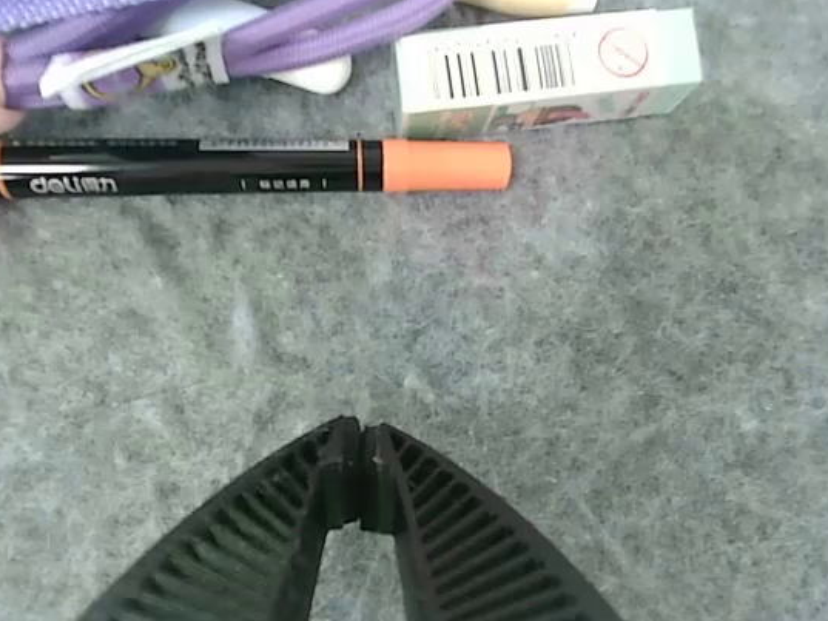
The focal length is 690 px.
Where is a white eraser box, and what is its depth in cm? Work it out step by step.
Position in the image: (549, 70)
Opposite edges: (397, 89), (701, 55)
Apparent span = √((701 − 397)² + (89 − 55)²) = 306 px
Actual span ≈ 6.2 cm
Distance = focal length × actual span ÷ apparent span = 690 × 6.2 ÷ 306 = 14.0 cm
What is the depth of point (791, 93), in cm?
15.8
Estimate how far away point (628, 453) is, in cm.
14.3
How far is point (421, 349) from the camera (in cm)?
14.3
